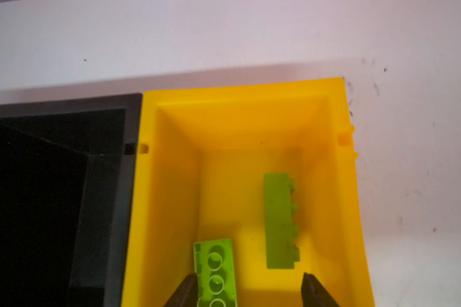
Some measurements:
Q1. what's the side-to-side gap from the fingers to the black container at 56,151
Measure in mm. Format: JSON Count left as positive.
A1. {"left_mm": 165}

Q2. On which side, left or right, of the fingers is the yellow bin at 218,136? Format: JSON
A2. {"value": "left"}

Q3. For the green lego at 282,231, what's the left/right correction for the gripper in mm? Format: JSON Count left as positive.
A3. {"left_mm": -27}

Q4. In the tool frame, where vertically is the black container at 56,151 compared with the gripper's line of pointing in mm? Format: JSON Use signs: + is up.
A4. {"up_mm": 27}

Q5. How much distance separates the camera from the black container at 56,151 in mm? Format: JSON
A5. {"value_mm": 173}

